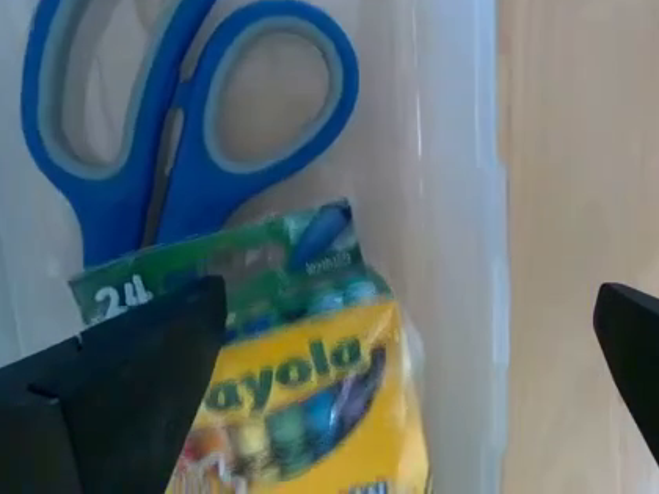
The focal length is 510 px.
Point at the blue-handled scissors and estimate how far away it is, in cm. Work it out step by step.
Pixel: (215, 181)
Edges: (26, 140), (305, 3)
Size in pixels = √((305 - 26)² + (140 - 3)²) = 311 px
Physical size ≈ 7.5 cm
Distance from the camera = focal length · physical size / size in pixels = 510 · 7.5 / 311 = 12.3 cm
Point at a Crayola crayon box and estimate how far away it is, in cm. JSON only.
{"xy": [306, 424], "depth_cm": 11.5}
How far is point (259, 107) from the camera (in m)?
0.134
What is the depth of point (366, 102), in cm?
13.9
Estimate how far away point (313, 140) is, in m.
0.134
